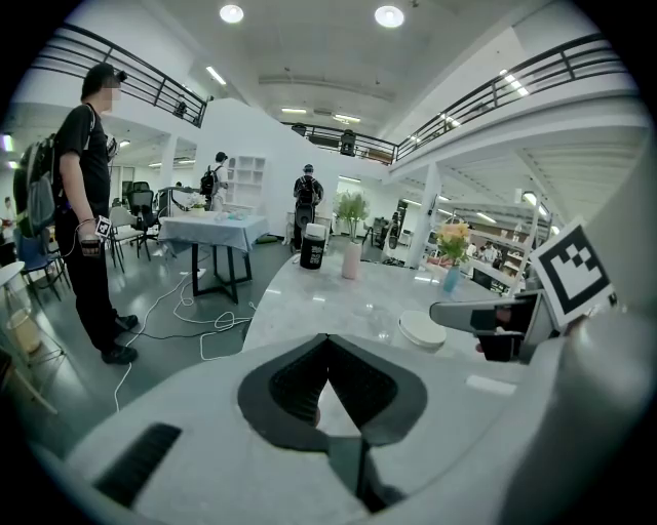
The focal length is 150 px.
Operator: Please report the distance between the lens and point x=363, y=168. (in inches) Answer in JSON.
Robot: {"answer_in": 177.2}
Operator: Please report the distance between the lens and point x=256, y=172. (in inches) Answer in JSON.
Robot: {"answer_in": 118.6}
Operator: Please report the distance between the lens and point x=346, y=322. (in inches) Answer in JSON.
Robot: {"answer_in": 12.6}
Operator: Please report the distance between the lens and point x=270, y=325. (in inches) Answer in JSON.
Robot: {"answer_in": 10.6}
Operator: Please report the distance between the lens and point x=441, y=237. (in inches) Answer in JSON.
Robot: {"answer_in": 22.2}
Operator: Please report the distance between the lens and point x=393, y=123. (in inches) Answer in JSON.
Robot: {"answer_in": 158.0}
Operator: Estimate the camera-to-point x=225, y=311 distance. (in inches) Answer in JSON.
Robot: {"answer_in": 46.5}
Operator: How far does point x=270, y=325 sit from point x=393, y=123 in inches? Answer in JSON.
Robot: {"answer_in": 253.3}
